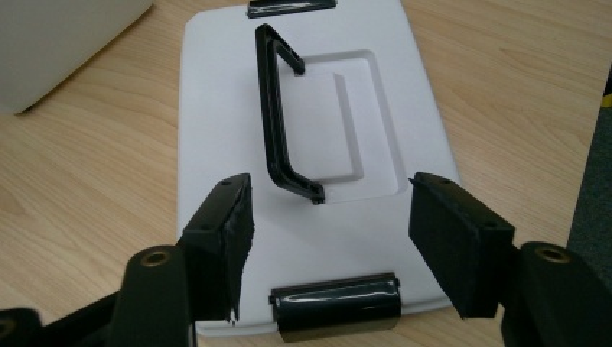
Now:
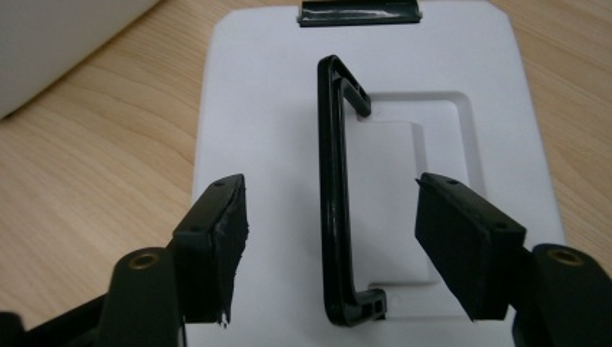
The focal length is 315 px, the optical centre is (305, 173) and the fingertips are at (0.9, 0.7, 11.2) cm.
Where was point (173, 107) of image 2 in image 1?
[159, 90]
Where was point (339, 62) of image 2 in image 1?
[271, 29]
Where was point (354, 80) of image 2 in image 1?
[286, 43]
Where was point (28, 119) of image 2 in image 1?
[44, 110]
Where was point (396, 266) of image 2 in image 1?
[328, 167]
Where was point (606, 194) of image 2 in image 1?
[486, 114]
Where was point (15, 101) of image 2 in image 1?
[31, 98]
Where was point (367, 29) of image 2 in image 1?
[297, 15]
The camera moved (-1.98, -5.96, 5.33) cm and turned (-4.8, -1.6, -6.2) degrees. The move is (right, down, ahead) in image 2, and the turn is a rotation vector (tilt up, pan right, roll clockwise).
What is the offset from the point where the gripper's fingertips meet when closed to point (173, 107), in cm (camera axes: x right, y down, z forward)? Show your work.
Match in image 1: (159, 90)
Lens distortion: small
With the camera's turn undone = (159, 90) rotated by (4.8, 1.6, 6.2) degrees = (177, 47)
Parallax in y = 47 − 107 = -60 px
Pixels from centre = 47 − 173 = -126 px
Depth = (focal length × move down − pixels from centre × move ahead) ÷ parallax = (315 × (-5.96) − (-126) × 5.33) ÷ (-60) = (-1877.4 − (-671.58)) ÷ (-60) = -1205.82 ÷ (-60) = 20.1 cm
Right of the camera = (x − centre x) × depth ÷ focal length = (173 − 305) × 20.1 ÷ 315 = -8.4 cm
Down from the camera = (y − centre y) × depth ÷ focal length = (107 − 173) × 20.1 ÷ 315 = -4.2 cm
Offset = (right, down, depth) − fingertips = (-8.4, -4.2, 20.1) − (0.9, 0.7, 11.2) = (-9.3, -4.9, 8.9) cm
Between the fingers? no
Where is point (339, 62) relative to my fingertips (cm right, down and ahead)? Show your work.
Match in image 1: (271, 29)
Lens distortion: small
With the camera's turn undone = (271, 29) rotated by (4.8, 1.6, 6.2) degrees = (296, -6)
Parallax in y = -6 − 62 = -68 px
Pixels from centre = -6 − 173 = -179 px
Depth = (focal length × move down − pixels from centre × move ahead) ÷ parallax = (315 × (-5.96) − (-179) × 5.33) ÷ (-68) = (-1877.4 − (-954.07)) ÷ (-68) = -923.33 ÷ (-68) = 13.6 cm
Right of the camera = (x − centre x) × depth ÷ focal length = (339 − 305) × 13.6 ÷ 315 = 1.5 cm
Down from the camera = (y − centre y) × depth ÷ focal length = (62 − 173) × 13.6 ÷ 315 = -4.8 cm
Offset = (right, down, depth) − fingertips = (1.5, -4.8, 13.6) − (0.9, 0.7, 11.2) = (0.6, -5.5, 2.4) cm
Between the fingers? no
